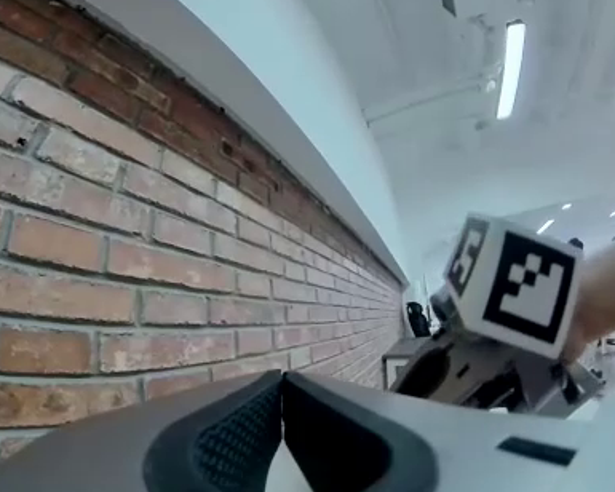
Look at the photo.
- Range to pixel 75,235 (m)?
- around 0.209 m
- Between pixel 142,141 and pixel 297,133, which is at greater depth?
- pixel 297,133
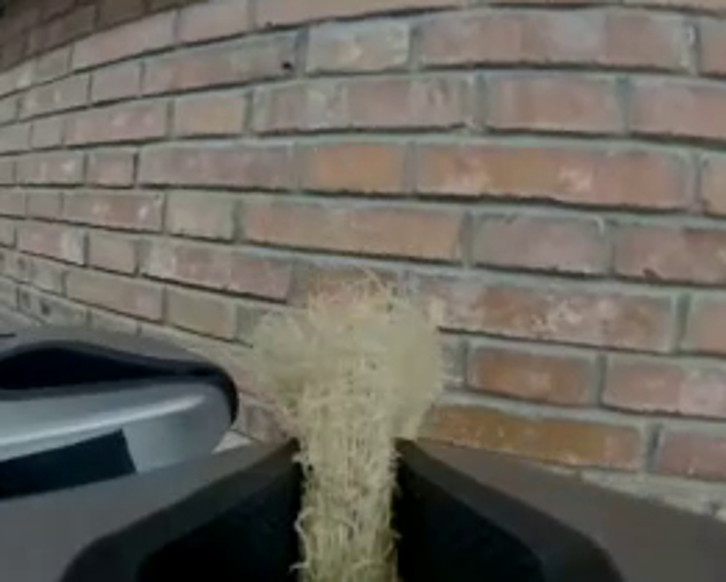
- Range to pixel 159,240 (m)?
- around 0.496 m
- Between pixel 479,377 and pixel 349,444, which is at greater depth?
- pixel 479,377
